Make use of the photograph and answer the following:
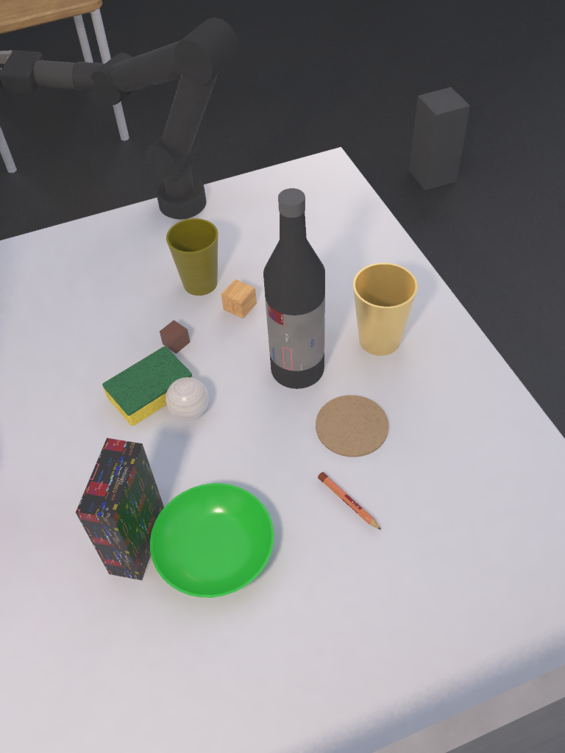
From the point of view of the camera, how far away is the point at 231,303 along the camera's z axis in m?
1.102

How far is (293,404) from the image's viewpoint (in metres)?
1.015

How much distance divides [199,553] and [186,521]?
4.3 centimetres

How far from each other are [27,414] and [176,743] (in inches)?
18.98

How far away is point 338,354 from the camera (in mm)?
1067

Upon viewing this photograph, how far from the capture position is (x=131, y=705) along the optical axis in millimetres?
781

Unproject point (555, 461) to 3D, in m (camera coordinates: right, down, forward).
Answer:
(0.348, 0.108, 0.944)

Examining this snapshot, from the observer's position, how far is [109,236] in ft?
4.078

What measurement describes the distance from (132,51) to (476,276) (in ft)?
5.510

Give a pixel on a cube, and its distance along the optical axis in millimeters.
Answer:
(239, 298), 1091 millimeters

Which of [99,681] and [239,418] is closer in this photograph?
[99,681]

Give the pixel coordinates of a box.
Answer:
(121, 508)

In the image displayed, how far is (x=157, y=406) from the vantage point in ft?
3.305

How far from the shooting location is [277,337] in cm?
95.7

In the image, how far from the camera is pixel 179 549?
2.896ft

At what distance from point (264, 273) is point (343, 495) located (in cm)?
29.0

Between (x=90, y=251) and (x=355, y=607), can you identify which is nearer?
(x=355, y=607)

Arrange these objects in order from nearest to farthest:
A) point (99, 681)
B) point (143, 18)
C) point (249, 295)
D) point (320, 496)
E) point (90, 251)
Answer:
point (99, 681), point (320, 496), point (249, 295), point (90, 251), point (143, 18)

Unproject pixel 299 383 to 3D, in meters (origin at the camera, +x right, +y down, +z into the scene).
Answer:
(0.024, 0.010, 1.021)
